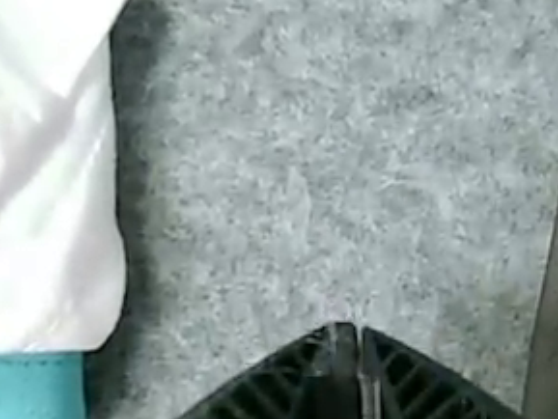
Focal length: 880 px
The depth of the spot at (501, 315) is 5.9 inches.
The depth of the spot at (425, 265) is 6.0 inches.
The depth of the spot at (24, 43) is 5.8 inches.
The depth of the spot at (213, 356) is 6.3 inches.
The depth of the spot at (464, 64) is 6.2 inches.
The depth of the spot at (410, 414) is 4.2 inches.
